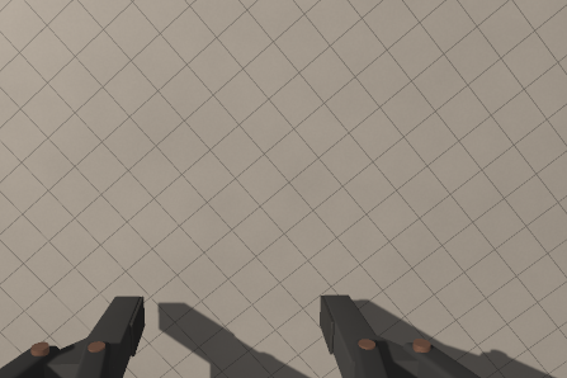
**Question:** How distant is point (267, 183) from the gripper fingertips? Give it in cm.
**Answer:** approx. 4.6 centimeters

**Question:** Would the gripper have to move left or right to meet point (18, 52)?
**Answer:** left

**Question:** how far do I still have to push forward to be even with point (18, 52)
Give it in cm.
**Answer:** approx. 1.5 centimeters

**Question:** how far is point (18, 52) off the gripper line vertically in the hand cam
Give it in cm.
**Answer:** up 8.7 centimeters

